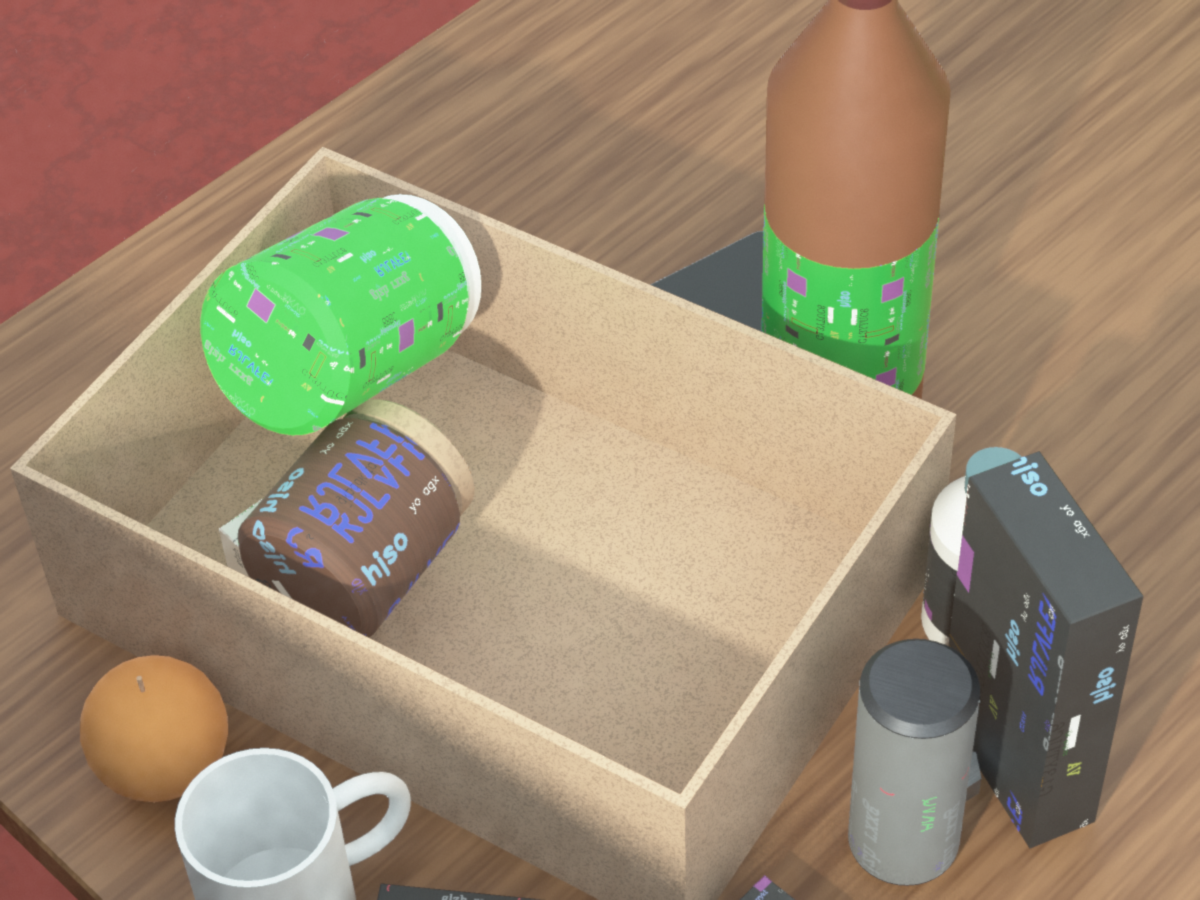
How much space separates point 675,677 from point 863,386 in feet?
0.58

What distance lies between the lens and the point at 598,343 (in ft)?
4.47

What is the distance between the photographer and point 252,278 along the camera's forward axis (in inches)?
48.40

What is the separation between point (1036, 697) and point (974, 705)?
0.04 meters

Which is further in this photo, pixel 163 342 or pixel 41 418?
pixel 41 418

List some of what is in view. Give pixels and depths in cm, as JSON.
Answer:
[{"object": "jar", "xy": [359, 515], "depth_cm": 123.5}, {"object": "mug", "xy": [278, 828], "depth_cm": 122.7}]

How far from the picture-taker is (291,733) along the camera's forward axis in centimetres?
128.2

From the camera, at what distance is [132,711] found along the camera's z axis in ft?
4.01

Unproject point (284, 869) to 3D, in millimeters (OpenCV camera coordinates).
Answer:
(-151, 201, 1232)

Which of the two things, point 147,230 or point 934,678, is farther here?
point 147,230

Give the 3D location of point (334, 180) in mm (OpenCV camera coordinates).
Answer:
(-144, -146, 1393)

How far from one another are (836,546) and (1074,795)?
0.20 metres

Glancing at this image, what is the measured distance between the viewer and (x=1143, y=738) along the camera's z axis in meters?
1.27

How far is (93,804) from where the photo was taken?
4.148 ft

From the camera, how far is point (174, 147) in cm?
260.4

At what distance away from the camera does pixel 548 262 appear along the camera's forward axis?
1337 mm

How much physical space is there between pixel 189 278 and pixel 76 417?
238 millimetres

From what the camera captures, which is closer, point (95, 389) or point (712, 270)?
point (95, 389)
